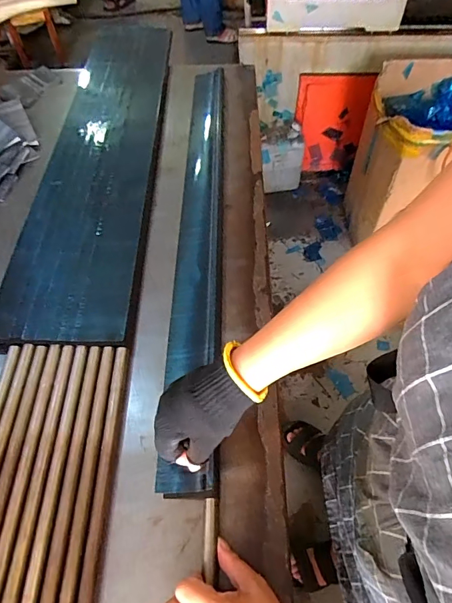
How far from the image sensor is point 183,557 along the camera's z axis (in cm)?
37.1

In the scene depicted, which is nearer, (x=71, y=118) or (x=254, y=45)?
(x=71, y=118)

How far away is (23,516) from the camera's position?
39.3 centimetres

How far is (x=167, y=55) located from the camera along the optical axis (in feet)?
3.503

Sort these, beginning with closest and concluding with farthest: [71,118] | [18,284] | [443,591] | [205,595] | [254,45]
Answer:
[443,591], [205,595], [18,284], [71,118], [254,45]

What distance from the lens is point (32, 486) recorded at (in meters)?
0.411

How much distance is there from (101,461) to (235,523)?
164 mm

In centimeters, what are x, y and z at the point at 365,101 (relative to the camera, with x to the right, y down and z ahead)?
(58.7, -81.4, 179.2)

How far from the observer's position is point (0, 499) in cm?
40.3

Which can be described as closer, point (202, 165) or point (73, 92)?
point (202, 165)

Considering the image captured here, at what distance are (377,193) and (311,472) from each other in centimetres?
94.8

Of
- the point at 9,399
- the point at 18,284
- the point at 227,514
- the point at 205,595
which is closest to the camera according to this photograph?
the point at 205,595

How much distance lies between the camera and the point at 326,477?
641 millimetres

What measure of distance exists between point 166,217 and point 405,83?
1213 mm

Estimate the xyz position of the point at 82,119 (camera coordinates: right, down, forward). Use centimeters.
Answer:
(-29.2, -35.9, 87.5)

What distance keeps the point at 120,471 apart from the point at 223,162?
0.565 metres

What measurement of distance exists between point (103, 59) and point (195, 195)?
0.510 m

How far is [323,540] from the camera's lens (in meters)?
1.018

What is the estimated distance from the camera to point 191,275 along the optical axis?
0.595m

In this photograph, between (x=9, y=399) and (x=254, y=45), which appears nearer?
(x=9, y=399)

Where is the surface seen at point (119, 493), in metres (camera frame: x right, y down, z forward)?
(-0.116, 0.212, 0.409)

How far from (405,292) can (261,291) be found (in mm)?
260

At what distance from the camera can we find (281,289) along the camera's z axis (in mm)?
1570
